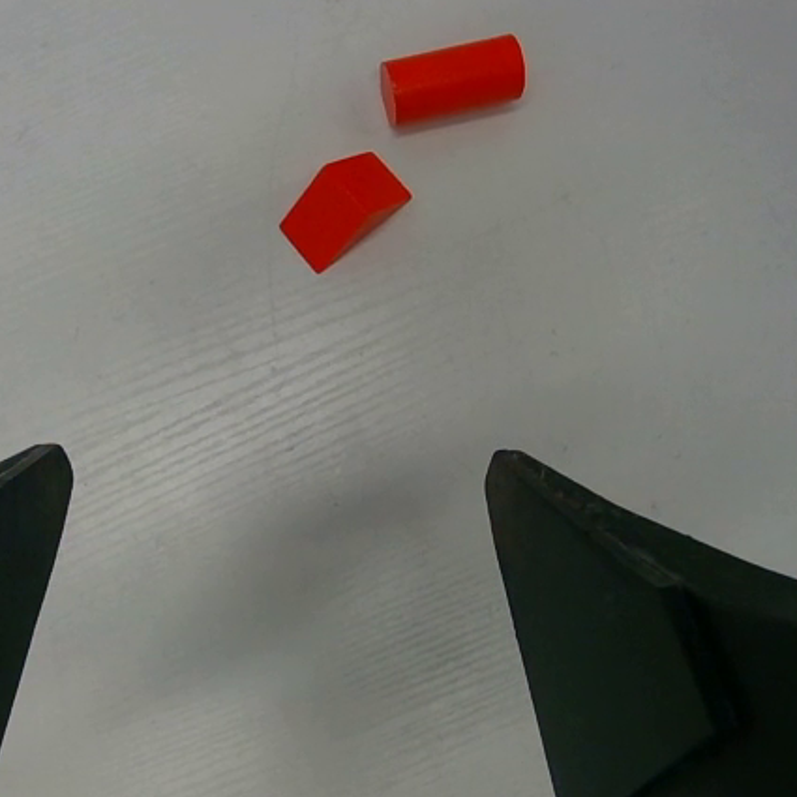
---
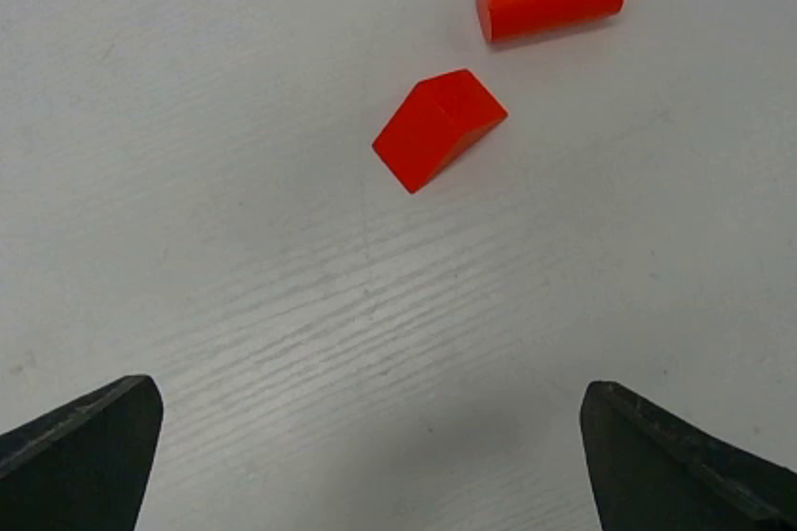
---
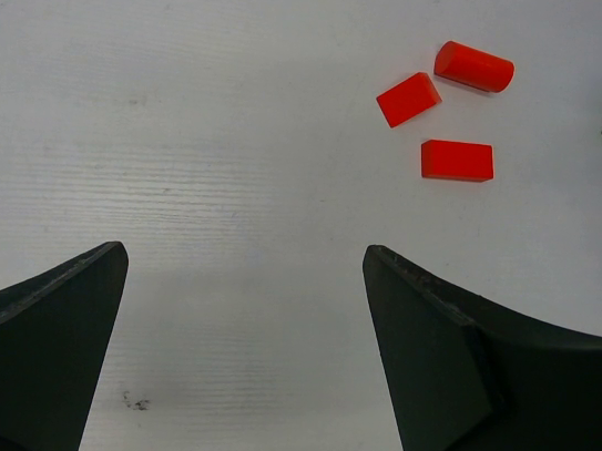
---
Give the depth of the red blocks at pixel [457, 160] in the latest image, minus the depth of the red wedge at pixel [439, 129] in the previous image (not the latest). 0.042 meters.
